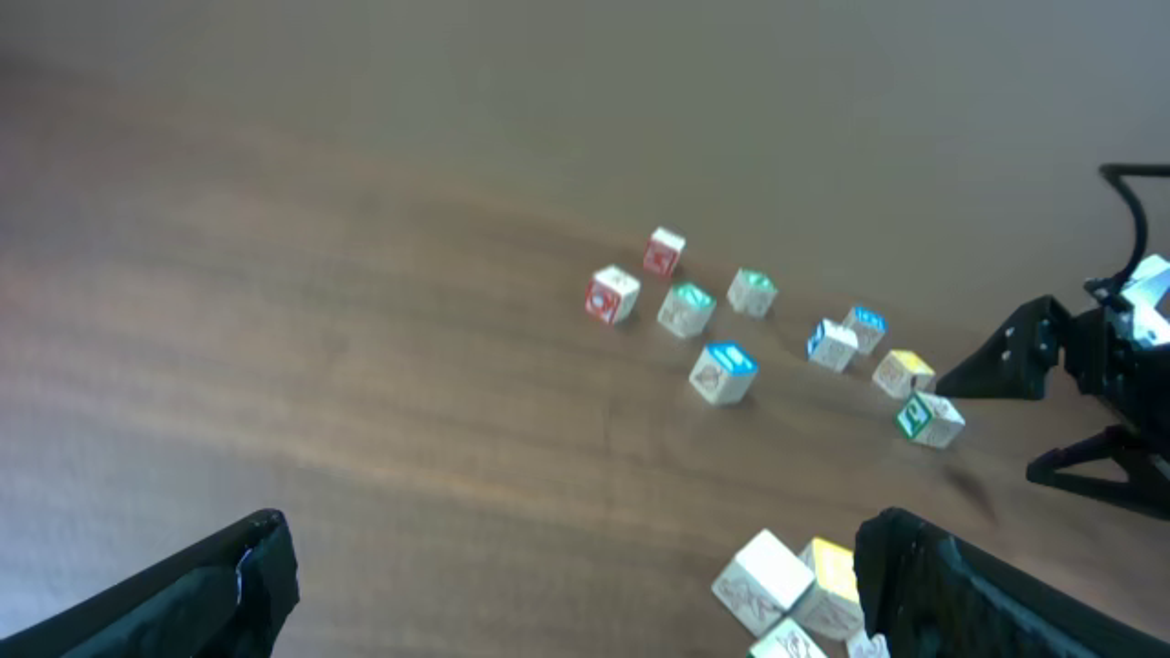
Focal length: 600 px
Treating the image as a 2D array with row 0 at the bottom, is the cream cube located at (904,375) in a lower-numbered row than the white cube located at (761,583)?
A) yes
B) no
B
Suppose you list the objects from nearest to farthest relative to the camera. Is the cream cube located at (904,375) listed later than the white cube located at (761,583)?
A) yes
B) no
A
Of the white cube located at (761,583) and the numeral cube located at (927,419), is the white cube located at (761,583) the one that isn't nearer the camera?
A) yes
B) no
B
